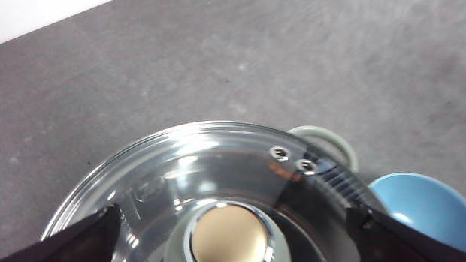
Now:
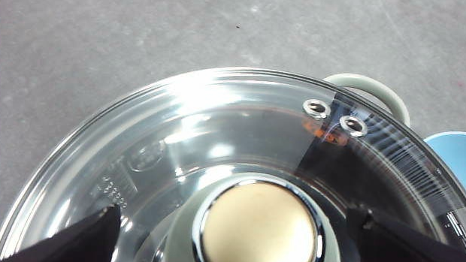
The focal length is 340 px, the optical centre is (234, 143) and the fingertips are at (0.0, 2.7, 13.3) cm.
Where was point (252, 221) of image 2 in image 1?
[225, 231]
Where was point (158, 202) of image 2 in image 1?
[157, 227]
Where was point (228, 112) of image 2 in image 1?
[214, 154]
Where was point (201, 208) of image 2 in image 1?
[191, 222]
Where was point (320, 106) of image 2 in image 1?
[283, 152]
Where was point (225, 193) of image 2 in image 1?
[207, 212]
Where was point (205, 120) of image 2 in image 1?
[197, 161]
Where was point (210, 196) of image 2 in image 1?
[197, 214]
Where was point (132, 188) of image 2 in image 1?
[136, 216]
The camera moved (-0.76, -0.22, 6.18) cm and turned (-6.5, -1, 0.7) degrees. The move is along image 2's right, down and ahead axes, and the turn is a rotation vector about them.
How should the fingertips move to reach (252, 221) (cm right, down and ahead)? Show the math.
In image 1: (225, 231)
Lens distortion: small
Corrected for the turn = (225, 231) rotated by (6.5, 1, -0.7) degrees = (232, 191)
Disparity in y = 191 - 221 = -30 px
Pixels from centre = 191 - 143 = 48 px
Depth = (focal length · move down - pixels from centre · move ahead) / disparity = (340 · (-0.22) - 48 · 6.18) / (-30) = (-74.8 - 296.64) / (-30) = -371.44 / (-30) = 12.4 cm
Right of the camera = (x - centre x) · depth / focal length = (252 - 234) · 12.4 / 340 = 0.7 cm
Down from the camera = (y - centre y) · depth / focal length = (221 - 143) · 12.4 / 340 = 2.8 cm
Offset = (right, down, depth) - fingertips = (0.7, 2.8, 12.4) - (0.0, 2.7, 13.3) = (0.7, 0.1, -0.9) cm
Is that point where the fingertips would close? yes
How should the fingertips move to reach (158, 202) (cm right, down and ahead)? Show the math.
In image 1: (157, 227)
Lens distortion: small
Corrected for the turn = (157, 227) rotated by (6.5, 1, -0.7) degrees = (166, 188)
Disparity in y = 188 - 202 = -14 px
Pixels from centre = 188 - 143 = 45 px
Depth = (focal length · move down - pixels from centre · move ahead) / disparity = (340 · (-0.22) - 45 · 6.18) / (-14) = (-74.8 - 278.1) / (-14) = -352.9 / (-14) = 25.2 cm
Right of the camera = (x - centre x) · depth / focal length = (158 - 234) · 25.2 / 340 = -5.6 cm
Down from the camera = (y - centre y) · depth / focal length = (202 - 143) · 25.2 / 340 = 4.4 cm
Offset = (right, down, depth) - fingertips = (-5.6, 4.4, 25.2) - (0.0, 2.7, 13.3) = (-5.6, 1.7, 11.9) cm
Is that point where the fingertips would close? no
